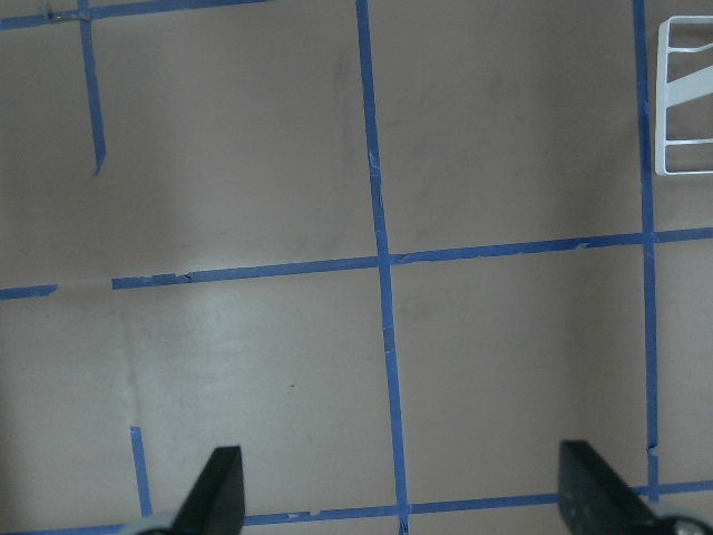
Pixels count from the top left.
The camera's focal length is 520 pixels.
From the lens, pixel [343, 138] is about 462 millimeters away.
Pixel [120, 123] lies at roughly 465 millimeters from the camera.
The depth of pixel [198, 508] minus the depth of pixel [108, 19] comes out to -343 millimeters.
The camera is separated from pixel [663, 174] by 453 millimeters.
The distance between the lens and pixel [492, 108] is 457 millimeters.
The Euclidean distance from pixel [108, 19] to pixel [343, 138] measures 232 millimeters.
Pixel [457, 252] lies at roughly 471 millimeters from the camera.
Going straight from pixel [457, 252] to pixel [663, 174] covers 191 millimeters.
